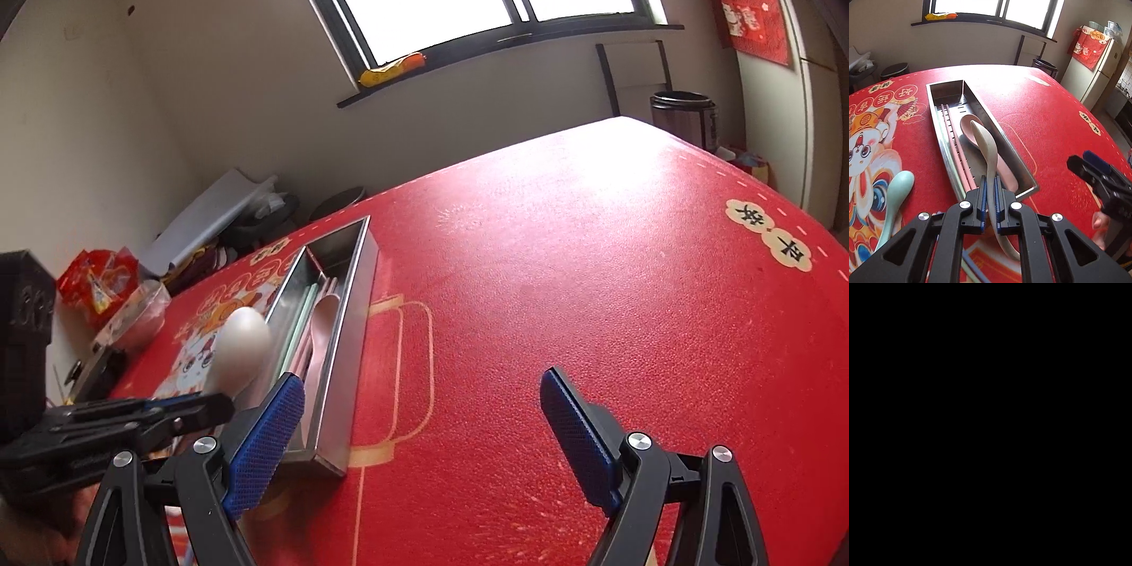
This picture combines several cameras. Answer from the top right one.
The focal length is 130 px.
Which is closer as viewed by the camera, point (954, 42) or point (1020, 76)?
point (1020, 76)

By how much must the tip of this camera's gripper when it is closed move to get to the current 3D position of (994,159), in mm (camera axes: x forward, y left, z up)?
(0, -4, 21)

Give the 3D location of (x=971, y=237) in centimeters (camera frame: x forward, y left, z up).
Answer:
(13.7, 2.4, -12.0)

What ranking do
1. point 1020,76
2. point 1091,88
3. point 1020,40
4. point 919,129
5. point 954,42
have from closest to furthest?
point 919,129, point 1020,76, point 954,42, point 1020,40, point 1091,88

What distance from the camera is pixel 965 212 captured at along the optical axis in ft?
0.242

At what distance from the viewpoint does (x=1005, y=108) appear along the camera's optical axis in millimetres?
310

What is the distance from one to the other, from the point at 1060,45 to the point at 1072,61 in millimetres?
263

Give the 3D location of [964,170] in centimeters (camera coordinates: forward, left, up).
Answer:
(19.7, 3.9, -4.3)

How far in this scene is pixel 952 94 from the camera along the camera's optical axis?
307mm

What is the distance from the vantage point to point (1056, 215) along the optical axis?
2.60 inches

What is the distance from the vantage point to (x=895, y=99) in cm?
27.8

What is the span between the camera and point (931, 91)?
274mm

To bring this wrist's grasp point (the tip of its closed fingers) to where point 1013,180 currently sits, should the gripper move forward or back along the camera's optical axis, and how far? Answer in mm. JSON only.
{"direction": "forward", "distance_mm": 52}

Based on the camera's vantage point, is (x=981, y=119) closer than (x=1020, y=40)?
Yes

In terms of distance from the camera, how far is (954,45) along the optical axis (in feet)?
2.964

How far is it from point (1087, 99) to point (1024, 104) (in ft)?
5.303

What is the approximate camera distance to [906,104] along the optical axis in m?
0.270

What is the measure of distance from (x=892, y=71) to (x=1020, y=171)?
107.0 cm

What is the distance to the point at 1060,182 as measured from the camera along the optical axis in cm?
20.8

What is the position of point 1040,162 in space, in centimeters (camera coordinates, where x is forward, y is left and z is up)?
(22.8, -8.9, -3.7)

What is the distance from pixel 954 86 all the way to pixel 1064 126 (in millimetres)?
294

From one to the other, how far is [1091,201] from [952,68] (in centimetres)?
56.3

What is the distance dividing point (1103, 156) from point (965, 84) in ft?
1.348

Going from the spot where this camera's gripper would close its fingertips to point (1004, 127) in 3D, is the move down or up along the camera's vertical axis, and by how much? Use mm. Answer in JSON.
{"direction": "up", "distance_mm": 66}

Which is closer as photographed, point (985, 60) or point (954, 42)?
point (954, 42)

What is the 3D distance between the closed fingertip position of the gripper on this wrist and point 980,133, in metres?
0.048

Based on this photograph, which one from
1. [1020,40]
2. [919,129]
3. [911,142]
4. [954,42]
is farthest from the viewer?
[1020,40]
